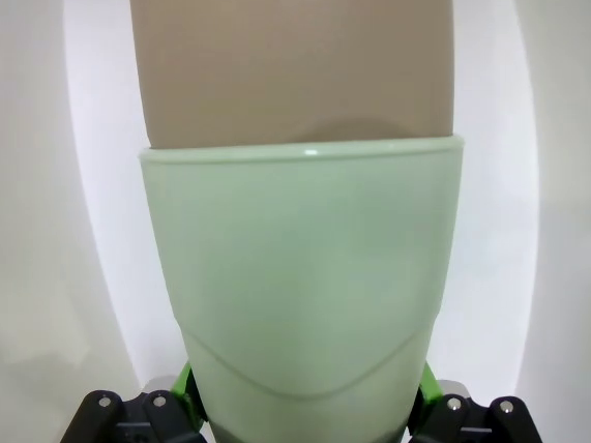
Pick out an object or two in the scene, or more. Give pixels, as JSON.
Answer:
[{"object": "mint cup", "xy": [301, 276]}]

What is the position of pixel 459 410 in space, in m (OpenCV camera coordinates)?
(0.044, 0.050, 0.084)

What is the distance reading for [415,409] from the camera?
0.100 m

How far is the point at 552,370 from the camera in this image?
0.821ft

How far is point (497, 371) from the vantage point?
250 mm

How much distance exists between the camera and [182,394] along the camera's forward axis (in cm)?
9.3

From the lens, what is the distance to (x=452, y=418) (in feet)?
0.266

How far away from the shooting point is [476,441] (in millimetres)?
80

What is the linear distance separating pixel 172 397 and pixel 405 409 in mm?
63

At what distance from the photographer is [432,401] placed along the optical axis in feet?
0.303

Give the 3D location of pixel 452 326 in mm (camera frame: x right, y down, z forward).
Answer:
(114, 75, 246)

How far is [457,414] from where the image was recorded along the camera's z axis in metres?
0.082
